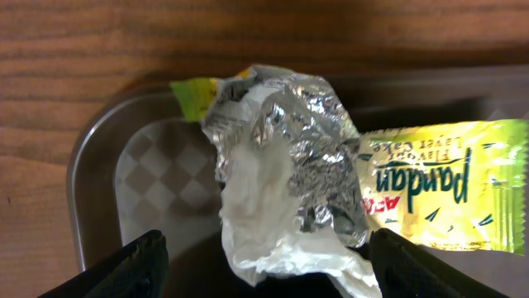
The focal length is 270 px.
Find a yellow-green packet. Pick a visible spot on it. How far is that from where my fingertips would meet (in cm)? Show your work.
Where the fingertips would meet: pixel (263, 244), depth ≈ 9.5 cm
Yellow-green packet: pixel (441, 175), depth ≈ 11.8 cm
Ahead = object depth - fingertip depth = 11.8 - 9.5 = 2.3 cm
Right of the fingertips ≈ 7.9 cm
Down from the fingertips ≈ -2.2 cm
Distance = √(ahead² + right² + down²) = √(2.3² + 7.9² + (-2.2)²) = 8.5 cm
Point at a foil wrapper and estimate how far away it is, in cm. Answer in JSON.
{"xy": [274, 103], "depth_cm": 8.5}
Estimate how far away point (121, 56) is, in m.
0.127
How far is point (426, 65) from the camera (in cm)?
12.9
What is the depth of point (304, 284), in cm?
13.8
